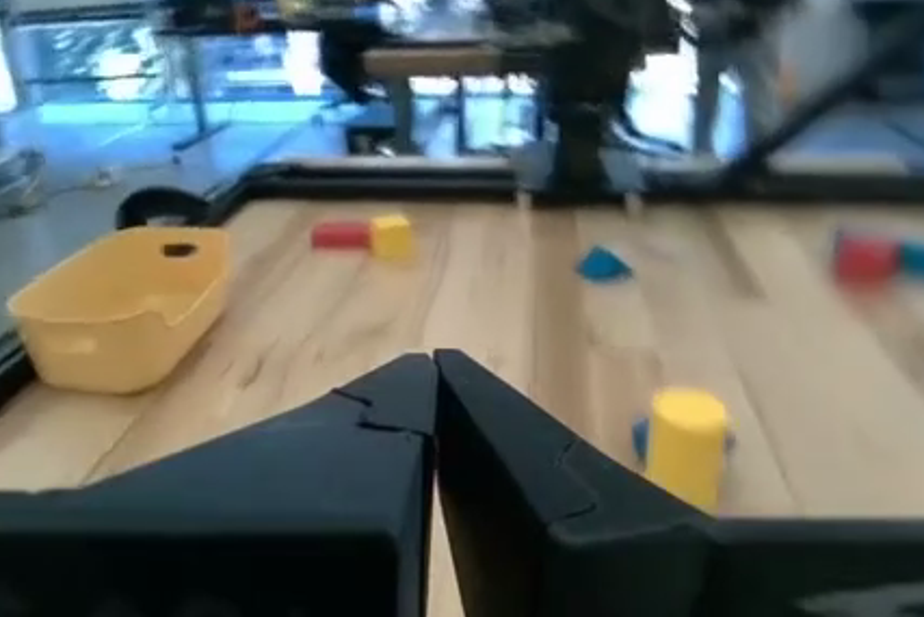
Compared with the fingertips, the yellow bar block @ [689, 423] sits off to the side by 125 mm to the right.
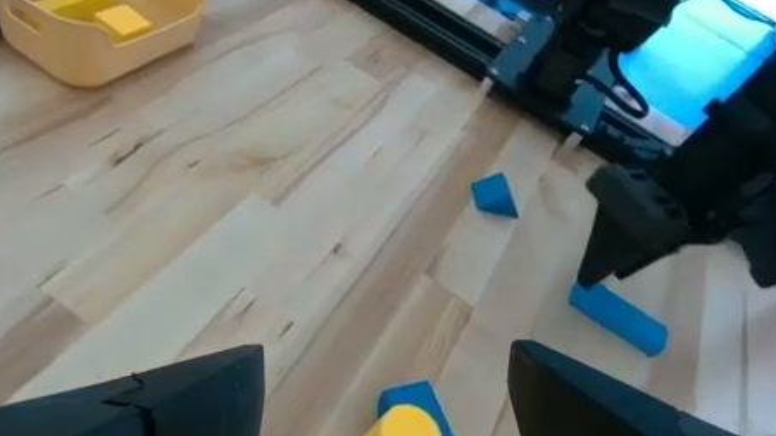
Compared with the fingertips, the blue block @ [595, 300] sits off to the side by 190 mm to the right.
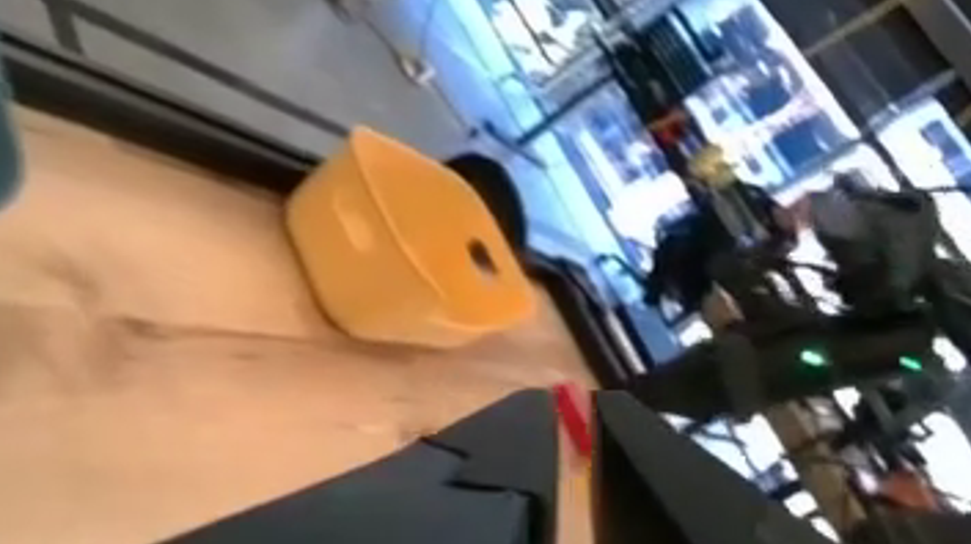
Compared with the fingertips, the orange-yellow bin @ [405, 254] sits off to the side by 51 mm to the left.
